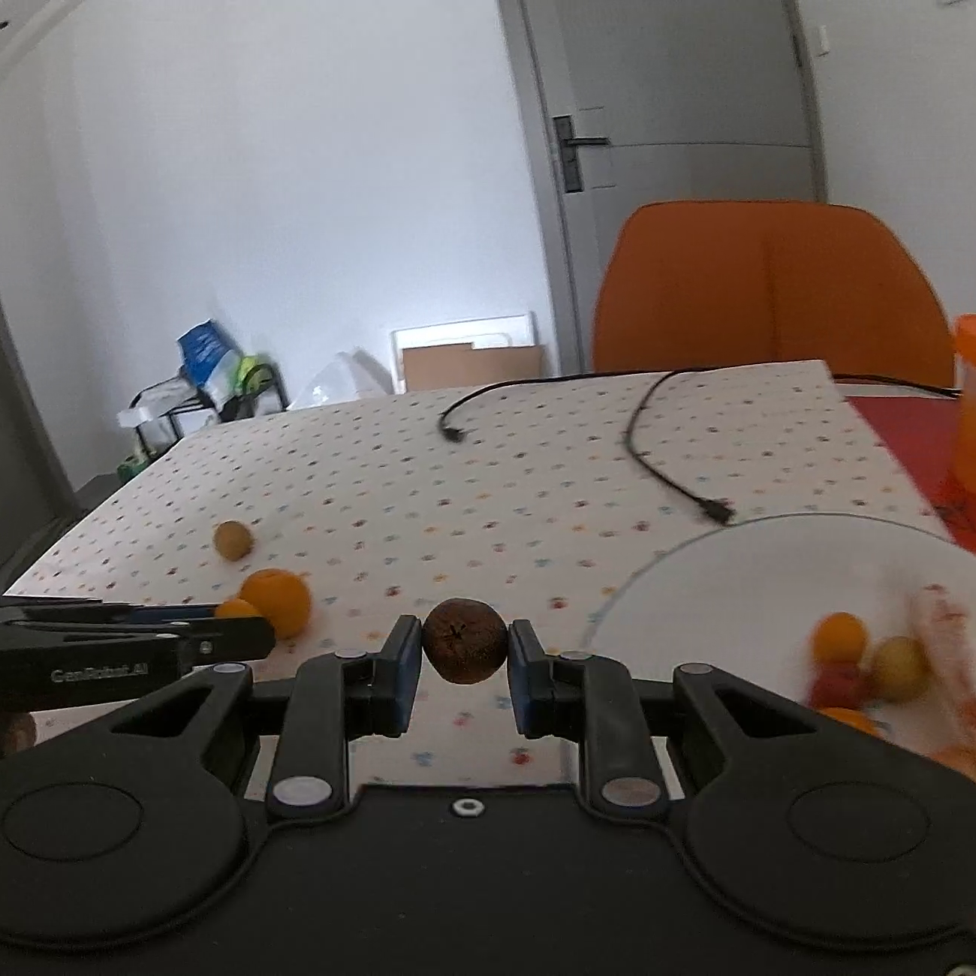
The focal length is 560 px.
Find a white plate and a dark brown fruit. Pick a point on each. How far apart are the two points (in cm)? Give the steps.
White plate: at (715, 571), depth ≈ 21.4 cm
Dark brown fruit: at (464, 640), depth ≈ 12.5 cm
Offset across the image ≈ 10.2 cm
Depth offset = 21.4 - 12.5 = 8.9 cm
Distance = √(offset across the image² + depth offset²) = √(10.2² + 8.9²) = 13.5 cm
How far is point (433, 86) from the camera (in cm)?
130.7
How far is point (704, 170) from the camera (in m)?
1.26
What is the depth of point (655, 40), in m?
1.09
